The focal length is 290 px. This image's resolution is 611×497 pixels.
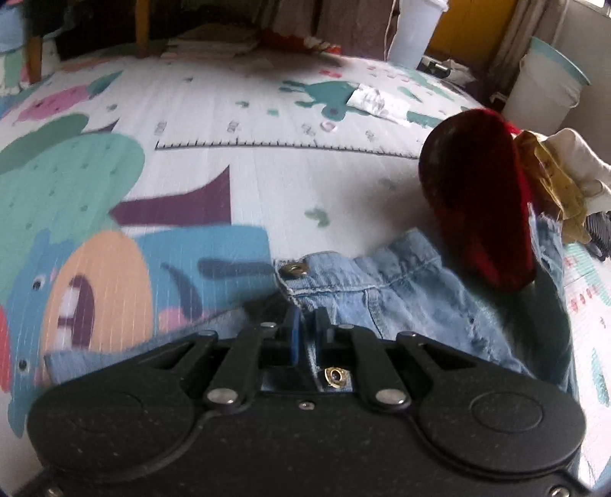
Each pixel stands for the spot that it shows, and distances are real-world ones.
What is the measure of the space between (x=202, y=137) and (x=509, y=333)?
40.7 cm

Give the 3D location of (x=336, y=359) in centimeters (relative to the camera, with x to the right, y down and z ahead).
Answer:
(1.1, 4.0, 9.6)

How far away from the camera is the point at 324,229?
0.256m

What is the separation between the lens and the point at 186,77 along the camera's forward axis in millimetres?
434

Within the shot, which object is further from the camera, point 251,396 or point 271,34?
point 271,34

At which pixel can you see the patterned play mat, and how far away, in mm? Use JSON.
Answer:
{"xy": [237, 179], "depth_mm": 276}

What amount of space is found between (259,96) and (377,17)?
25.0 cm

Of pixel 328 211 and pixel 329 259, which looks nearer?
pixel 329 259

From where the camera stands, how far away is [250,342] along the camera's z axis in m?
0.087

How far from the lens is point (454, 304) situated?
20.4 cm

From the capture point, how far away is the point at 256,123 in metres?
0.354

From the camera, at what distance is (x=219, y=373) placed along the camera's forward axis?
68 mm

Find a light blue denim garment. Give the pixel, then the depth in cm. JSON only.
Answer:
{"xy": [401, 290], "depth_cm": 20.8}

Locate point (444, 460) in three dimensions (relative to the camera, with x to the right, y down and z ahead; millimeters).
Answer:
(27, 42, 39)

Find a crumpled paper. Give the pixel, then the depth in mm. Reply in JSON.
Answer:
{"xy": [376, 101], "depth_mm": 502}

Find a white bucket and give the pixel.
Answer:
[542,88]

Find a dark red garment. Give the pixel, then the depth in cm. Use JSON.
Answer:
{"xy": [477, 190], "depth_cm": 23.8}

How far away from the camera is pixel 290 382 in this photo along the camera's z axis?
0.502ft

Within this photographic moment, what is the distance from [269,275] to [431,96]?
0.764 metres

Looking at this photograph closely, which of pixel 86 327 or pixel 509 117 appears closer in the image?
pixel 86 327

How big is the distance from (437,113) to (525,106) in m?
0.752

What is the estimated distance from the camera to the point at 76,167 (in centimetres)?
24.4
